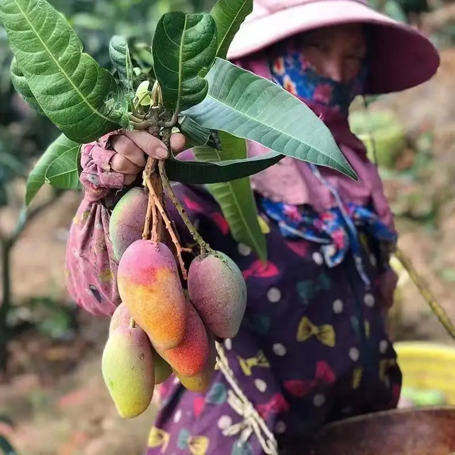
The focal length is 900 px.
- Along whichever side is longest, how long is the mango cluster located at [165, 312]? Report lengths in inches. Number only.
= 8.8
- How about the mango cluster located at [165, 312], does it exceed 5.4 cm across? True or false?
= True.
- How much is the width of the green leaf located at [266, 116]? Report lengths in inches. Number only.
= 2.4
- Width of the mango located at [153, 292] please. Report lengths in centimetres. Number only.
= 6.1
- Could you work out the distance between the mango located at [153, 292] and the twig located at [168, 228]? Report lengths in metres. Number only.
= 0.068
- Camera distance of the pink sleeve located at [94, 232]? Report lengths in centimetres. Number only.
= 111.3
